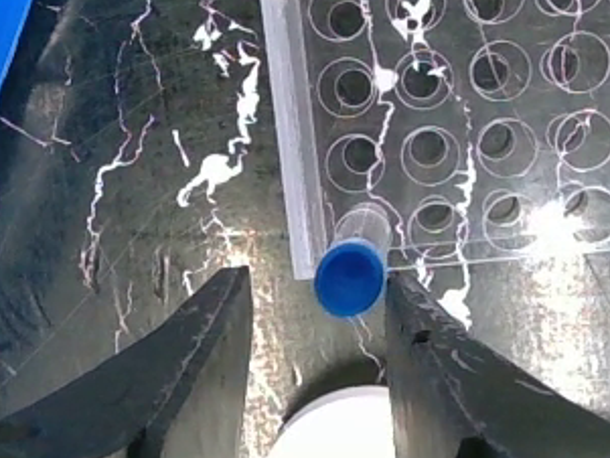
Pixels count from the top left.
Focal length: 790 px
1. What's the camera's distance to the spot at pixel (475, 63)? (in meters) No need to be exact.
0.22 m.
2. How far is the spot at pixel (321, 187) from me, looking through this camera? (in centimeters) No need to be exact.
23 cm.
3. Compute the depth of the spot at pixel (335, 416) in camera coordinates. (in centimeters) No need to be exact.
23 cm.
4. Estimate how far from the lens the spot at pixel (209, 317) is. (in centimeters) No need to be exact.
12 cm.
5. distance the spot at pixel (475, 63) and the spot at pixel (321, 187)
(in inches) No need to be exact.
2 in.
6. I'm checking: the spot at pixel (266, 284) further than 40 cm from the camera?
No.
